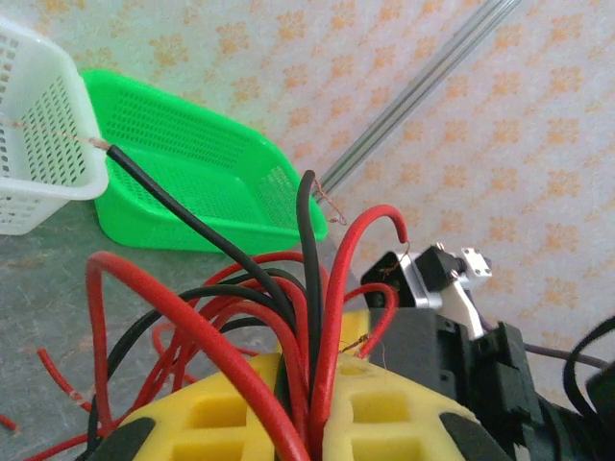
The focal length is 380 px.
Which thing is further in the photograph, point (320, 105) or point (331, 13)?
point (320, 105)

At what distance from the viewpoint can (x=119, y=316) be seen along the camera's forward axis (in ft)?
1.280

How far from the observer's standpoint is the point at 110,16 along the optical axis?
0.462 m

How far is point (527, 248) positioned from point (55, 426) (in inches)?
28.35

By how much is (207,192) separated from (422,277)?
0.492 meters

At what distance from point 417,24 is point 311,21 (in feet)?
0.751

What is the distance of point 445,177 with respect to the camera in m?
0.780

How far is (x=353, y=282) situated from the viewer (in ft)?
2.599

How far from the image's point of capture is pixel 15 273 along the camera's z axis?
349mm

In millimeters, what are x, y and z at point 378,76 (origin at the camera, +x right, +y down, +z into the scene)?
(151, -312, 758)

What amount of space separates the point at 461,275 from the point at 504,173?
0.591 m

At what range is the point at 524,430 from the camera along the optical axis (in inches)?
5.43

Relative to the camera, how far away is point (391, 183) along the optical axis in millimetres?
856

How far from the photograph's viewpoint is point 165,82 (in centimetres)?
56.2

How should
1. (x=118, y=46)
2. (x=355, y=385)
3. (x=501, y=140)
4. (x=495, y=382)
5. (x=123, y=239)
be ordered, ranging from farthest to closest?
1. (x=501, y=140)
2. (x=118, y=46)
3. (x=123, y=239)
4. (x=495, y=382)
5. (x=355, y=385)

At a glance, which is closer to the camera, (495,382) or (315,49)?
(495,382)

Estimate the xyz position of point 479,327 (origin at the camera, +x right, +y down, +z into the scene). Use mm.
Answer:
(89, 48, 190)
